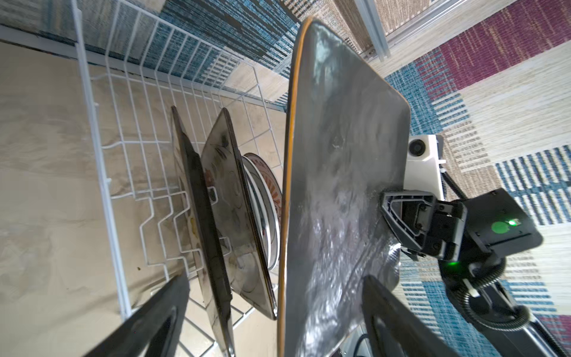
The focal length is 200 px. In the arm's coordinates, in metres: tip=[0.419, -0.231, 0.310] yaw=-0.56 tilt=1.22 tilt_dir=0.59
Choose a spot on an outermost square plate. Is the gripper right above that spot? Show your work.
Outermost square plate: at (246, 264)
Spot straight below the gripper: (100, 302)
Error right in the image ≈ 0.103 m
Error up in the image ≈ 0.037 m
Image right, in the arm's axes = (cos(yaw), sin(yaw)) = (cos(-0.56), sin(-0.56)) = (0.847, -0.531)
Image up, in the arm's axes = (-sin(yaw), cos(yaw)) = (0.531, 0.847)
Move = error right × image right + error up × image up = 0.103 × (0.847, -0.531) + 0.037 × (0.531, 0.847) = (0.107, -0.023) m
New position = tip + move = (0.419, -0.231) + (0.107, -0.023) = (0.526, -0.254) m
Distance to move = √(0.107² + (-0.023)²) = 0.109 m
Lined up (within 0.02 m)? 0.109 ≥ 0.02, so no
